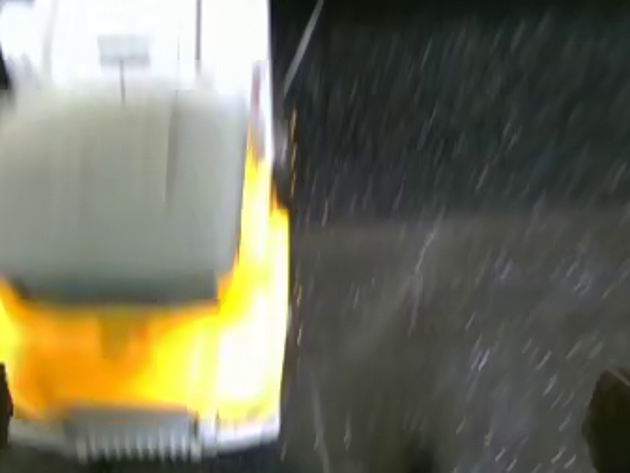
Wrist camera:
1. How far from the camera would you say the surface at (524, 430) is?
15.3 cm
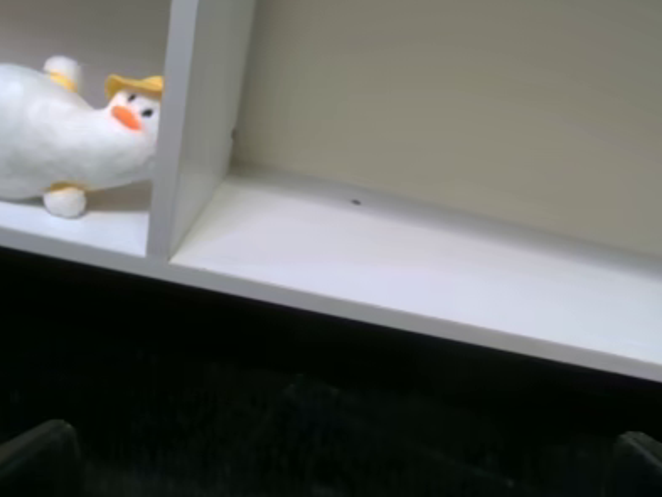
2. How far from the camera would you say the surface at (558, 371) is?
44.6 cm
